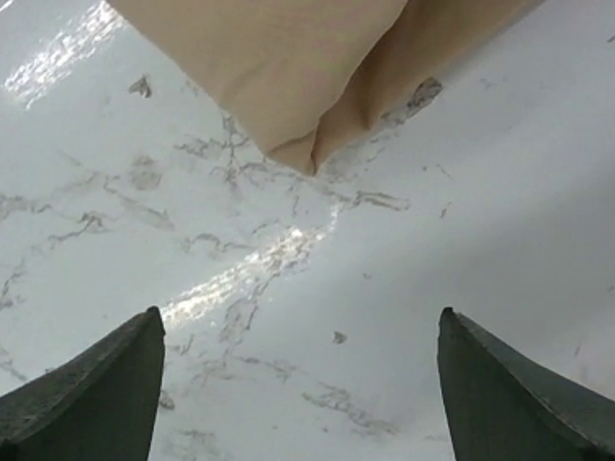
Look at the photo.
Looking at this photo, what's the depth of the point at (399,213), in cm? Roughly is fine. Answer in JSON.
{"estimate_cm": 23}
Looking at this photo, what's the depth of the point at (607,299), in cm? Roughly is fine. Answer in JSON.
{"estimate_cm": 23}
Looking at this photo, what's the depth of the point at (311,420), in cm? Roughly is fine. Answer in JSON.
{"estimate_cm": 26}
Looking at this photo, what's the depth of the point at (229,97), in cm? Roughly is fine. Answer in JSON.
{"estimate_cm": 19}
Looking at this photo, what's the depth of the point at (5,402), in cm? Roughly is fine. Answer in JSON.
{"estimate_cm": 10}
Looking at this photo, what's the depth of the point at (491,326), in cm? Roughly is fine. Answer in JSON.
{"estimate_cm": 24}
